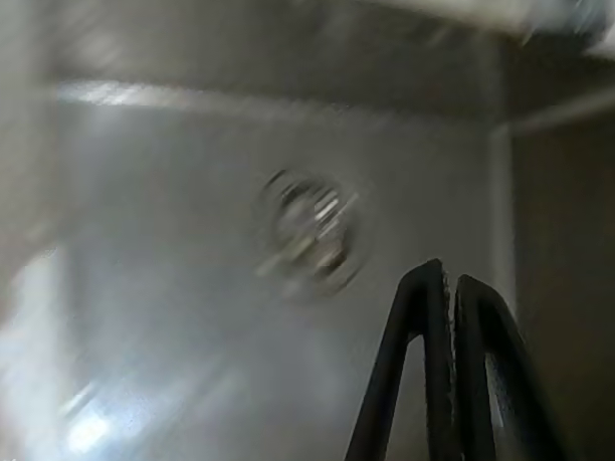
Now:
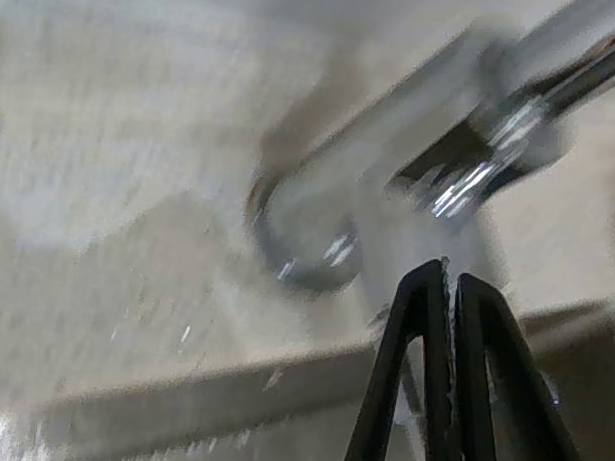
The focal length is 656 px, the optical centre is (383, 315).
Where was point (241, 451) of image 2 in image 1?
[378, 134]
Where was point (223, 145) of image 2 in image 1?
out of view
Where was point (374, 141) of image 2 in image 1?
out of view
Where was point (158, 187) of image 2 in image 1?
out of view
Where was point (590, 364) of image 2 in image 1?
out of view
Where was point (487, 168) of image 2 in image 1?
out of view
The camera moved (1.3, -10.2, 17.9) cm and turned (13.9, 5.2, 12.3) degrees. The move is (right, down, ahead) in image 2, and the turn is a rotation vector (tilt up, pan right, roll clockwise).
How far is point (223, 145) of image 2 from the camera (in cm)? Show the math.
Match in image 1: out of view, so can't triangulate
Estimated depth ≈ 25.8 cm
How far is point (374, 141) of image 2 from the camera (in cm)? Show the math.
Match in image 1: out of view, so can't triangulate
Estimated depth ≈ 22.4 cm
